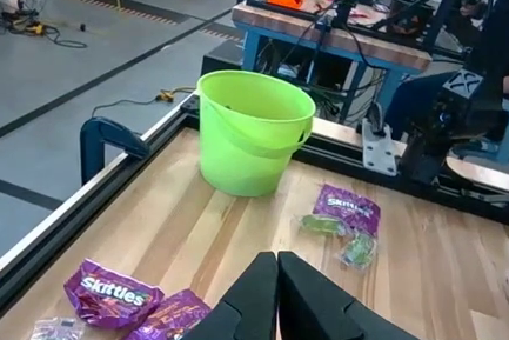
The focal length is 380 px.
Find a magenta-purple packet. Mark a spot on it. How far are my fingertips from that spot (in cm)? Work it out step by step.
Where the fingertips would meet: pixel (279, 271), depth ≈ 11.0 cm
Magenta-purple packet: pixel (340, 205), depth ≈ 50.1 cm
Forward = object depth - fingertip depth = 50.1 - 11.0 = 39.1 cm
Right of the fingertips ≈ 11.6 cm
Down from the fingertips ≈ -1.8 cm
Distance = √(forward² + right² + down²) = √(39.1² + 11.6² + (-1.8)²) = 40.8 cm
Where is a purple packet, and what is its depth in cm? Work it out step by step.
Position in the image: (113, 300)
Opposite edges: (66, 282), (147, 315)
Size in pixels = √((147 - 66)² + (315 - 282)²) = 87 px
True size ≈ 7.4 cm
Depth = focal length × true size / size in pixels = 380 × 7.4 / 87 = 32.3 cm
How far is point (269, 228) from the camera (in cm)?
44.8
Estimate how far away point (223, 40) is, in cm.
417.1
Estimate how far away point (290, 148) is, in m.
0.447
